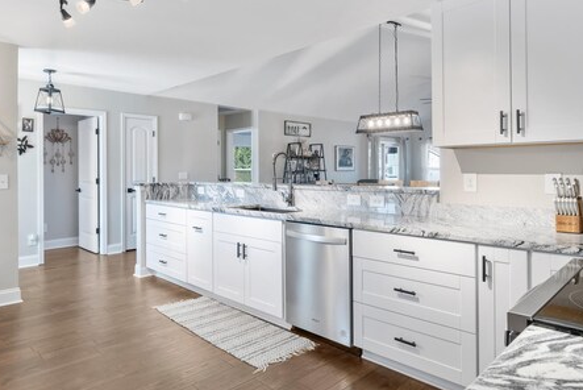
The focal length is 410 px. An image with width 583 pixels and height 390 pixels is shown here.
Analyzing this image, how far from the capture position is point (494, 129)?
231 centimetres

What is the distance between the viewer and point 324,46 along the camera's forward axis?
18.5 ft

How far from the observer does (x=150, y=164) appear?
613 cm

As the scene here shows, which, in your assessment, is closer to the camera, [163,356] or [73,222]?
[163,356]

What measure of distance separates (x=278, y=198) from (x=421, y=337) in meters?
1.92

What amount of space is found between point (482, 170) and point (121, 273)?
13.1ft

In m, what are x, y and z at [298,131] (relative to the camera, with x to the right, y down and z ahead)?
(0.13, -1.28, 8.05)

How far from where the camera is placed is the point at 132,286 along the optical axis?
4.19m

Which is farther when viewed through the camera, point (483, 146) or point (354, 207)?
point (354, 207)

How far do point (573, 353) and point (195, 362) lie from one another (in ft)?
7.34

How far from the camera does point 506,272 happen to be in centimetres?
193

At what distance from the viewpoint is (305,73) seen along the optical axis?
21.0 ft

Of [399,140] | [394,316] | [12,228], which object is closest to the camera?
[394,316]

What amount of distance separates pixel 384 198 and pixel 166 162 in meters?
4.26

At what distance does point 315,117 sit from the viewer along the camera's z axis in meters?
8.40

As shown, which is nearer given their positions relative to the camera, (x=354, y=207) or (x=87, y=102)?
(x=354, y=207)

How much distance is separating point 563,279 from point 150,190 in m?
4.28

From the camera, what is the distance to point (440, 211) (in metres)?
2.74

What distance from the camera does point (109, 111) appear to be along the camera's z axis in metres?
5.67

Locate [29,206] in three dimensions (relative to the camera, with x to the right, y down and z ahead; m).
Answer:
(-3.32, 0.14, 5.08)

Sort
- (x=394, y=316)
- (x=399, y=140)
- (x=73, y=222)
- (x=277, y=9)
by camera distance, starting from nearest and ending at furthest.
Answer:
1. (x=394, y=316)
2. (x=277, y=9)
3. (x=73, y=222)
4. (x=399, y=140)

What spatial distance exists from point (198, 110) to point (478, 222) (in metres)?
5.15

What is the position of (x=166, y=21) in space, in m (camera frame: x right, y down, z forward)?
(-1.00, -1.39, 3.20)
